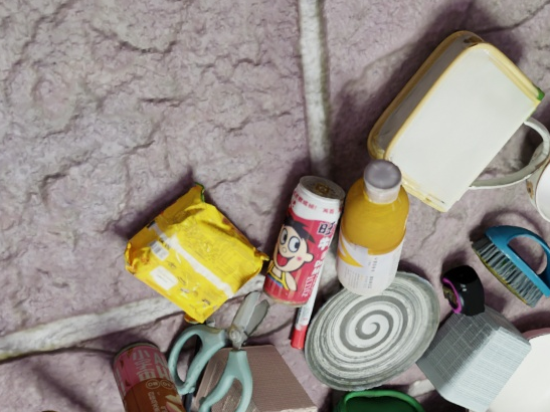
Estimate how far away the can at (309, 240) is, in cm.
96.9
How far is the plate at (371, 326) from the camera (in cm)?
111.2
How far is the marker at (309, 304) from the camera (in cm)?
104.1
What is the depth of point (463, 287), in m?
1.089
